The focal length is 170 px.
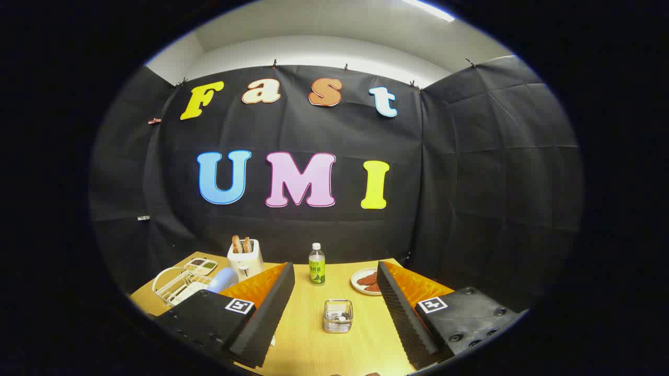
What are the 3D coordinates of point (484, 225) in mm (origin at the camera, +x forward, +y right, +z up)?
(643, 763, -183)

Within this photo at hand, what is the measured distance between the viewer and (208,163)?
2.257 feet

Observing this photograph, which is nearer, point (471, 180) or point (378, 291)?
point (378, 291)

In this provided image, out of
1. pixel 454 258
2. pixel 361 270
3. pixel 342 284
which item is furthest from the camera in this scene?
pixel 454 258

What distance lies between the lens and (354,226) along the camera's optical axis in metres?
0.90

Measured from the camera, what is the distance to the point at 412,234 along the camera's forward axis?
3.326ft

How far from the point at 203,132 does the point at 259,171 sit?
468 mm

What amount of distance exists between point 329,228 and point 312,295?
416 mm

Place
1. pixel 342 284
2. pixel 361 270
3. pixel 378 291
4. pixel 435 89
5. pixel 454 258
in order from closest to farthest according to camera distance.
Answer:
pixel 378 291 < pixel 342 284 < pixel 361 270 < pixel 454 258 < pixel 435 89

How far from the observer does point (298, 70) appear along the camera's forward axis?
762 millimetres

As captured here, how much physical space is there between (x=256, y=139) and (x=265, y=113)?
17.7 centimetres

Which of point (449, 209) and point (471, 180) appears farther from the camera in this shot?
point (449, 209)

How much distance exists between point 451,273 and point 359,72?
5.218ft

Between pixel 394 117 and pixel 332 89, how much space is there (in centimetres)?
42.9

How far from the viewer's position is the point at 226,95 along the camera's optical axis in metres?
0.67

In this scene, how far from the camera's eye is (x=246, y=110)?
2.357ft

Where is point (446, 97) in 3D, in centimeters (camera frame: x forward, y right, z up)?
(81.3, 73.5, 76.5)

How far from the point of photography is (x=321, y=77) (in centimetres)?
80.5

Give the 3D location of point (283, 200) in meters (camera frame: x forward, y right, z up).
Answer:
(0.801, -0.272, -0.029)

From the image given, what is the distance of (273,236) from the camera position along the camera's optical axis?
2.615 ft

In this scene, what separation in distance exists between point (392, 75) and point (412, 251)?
4.934 ft

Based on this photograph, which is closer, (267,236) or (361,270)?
(361,270)

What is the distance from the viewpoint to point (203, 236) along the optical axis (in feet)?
2.29
